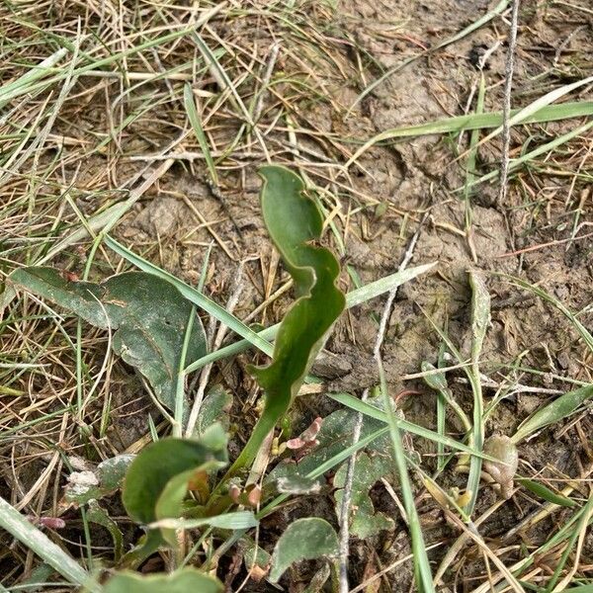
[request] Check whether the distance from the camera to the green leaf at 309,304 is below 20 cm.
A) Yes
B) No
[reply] B
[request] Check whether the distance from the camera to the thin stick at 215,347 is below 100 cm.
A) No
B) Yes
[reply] B
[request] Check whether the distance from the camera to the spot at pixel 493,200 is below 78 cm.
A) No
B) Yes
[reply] B
